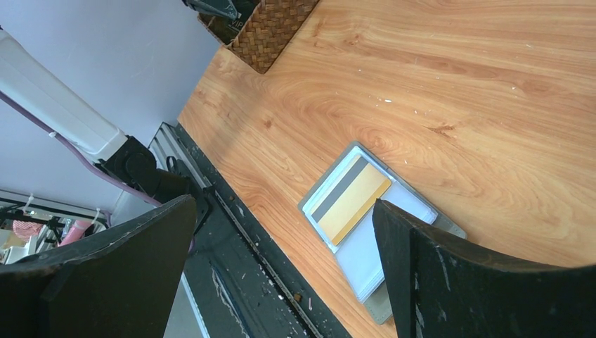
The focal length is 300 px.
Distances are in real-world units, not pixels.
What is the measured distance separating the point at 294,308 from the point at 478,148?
241mm

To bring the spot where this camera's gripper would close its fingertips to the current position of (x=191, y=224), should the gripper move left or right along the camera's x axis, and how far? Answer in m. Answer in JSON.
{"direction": "left", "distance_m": 0.043}

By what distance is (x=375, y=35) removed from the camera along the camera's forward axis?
382 millimetres

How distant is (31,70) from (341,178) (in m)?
0.412

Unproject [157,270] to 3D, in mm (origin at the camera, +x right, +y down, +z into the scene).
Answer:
(-50, 37, 109)

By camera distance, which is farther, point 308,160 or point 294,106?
point 294,106

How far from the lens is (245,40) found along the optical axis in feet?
1.573

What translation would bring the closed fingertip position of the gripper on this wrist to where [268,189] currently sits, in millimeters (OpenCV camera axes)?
(-30, 13, 267)

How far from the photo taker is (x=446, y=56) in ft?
1.000

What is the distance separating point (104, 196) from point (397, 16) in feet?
2.603

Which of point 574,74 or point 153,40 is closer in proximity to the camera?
point 574,74

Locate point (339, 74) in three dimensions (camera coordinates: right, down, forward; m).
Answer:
(0.060, -0.123, 0.401)

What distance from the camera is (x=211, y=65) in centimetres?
70.7

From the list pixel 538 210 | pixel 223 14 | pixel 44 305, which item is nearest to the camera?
pixel 44 305

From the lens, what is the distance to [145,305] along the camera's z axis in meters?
0.100

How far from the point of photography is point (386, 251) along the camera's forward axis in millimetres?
127

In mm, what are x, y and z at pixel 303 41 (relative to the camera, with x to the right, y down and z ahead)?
(14, -203, 485)

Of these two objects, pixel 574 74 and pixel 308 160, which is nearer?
pixel 574 74

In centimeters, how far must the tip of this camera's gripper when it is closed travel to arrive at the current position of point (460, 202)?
17.5

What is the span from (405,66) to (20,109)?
489 millimetres

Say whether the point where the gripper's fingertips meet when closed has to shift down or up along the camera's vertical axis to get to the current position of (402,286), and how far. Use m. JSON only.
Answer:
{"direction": "down", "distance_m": 0.025}

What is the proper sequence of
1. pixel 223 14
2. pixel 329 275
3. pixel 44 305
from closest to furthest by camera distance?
1. pixel 44 305
2. pixel 329 275
3. pixel 223 14

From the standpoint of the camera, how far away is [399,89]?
33.0 centimetres

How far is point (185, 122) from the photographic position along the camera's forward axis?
2.274 ft

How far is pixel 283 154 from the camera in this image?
0.421 metres

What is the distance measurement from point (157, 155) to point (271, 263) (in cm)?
48.6

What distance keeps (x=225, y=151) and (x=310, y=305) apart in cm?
30.6
